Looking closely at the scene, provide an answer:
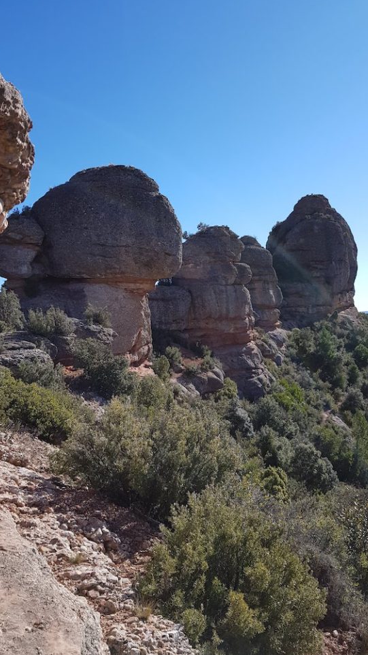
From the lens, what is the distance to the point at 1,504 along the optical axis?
3.92 m

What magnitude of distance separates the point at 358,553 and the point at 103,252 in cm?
1162

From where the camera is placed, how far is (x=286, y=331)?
3109 cm

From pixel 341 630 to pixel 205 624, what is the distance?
91.7 inches

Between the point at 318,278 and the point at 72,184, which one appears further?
the point at 318,278

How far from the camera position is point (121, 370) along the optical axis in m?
11.7

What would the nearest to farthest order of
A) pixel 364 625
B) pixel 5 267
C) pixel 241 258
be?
pixel 364 625, pixel 5 267, pixel 241 258

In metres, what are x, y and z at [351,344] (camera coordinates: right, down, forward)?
(13.94, 1.39, 33.70)

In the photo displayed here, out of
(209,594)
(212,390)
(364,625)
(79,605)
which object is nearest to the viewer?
(79,605)

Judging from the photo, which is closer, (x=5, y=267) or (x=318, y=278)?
(x=5, y=267)

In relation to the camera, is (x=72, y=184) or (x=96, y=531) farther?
(x=72, y=184)

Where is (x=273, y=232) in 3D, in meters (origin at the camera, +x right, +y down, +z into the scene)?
(8.80, -9.37, 40.11)

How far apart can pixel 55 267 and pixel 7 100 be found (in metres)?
11.5

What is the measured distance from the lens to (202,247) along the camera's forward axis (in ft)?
73.0

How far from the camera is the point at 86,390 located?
35.8ft

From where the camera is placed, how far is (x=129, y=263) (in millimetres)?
14874

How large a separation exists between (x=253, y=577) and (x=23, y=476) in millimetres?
2825

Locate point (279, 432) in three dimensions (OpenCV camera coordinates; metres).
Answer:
(4.20, 4.57, 17.68)

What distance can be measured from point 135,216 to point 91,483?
11.5 meters

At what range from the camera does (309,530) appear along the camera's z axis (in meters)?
5.79

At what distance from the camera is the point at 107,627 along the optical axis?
2999 millimetres

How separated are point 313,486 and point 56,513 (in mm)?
13003

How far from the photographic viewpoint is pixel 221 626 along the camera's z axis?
10.6 feet
